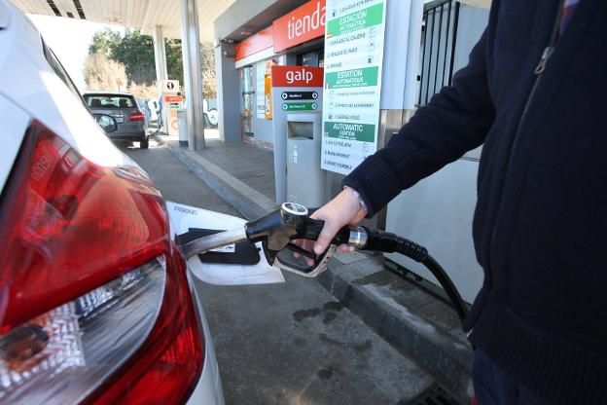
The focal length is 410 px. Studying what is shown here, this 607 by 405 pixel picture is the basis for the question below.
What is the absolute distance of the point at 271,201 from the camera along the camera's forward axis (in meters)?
5.66

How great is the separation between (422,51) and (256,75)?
31.7 ft

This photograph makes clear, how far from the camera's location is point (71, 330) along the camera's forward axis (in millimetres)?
615

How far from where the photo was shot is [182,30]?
11211 mm

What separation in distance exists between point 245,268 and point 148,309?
0.53 meters

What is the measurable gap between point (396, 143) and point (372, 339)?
6.42 ft

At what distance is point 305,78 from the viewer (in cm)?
480

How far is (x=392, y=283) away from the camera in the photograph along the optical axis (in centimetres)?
323

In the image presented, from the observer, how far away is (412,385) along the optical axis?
2344mm

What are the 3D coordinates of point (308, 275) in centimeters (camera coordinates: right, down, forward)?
(1, 19, 106)

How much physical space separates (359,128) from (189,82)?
903 cm

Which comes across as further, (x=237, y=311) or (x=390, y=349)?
(x=237, y=311)

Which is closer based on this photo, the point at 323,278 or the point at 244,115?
the point at 323,278

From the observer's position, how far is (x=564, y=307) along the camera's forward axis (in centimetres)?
69

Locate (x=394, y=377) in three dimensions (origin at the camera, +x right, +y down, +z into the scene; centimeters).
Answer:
(54, 103, 241)

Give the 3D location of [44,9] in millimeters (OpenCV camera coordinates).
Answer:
(-9876, -7356, 15508)

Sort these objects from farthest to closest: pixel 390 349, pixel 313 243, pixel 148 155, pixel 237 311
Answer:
pixel 148 155
pixel 237 311
pixel 390 349
pixel 313 243

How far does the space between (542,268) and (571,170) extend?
0.57 feet

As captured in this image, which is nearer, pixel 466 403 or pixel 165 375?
pixel 165 375

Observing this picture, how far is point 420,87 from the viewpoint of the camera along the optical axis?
3072mm

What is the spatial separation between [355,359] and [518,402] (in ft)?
6.03

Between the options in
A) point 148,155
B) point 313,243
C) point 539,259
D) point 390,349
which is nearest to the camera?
point 539,259

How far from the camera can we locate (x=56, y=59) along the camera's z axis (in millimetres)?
1764
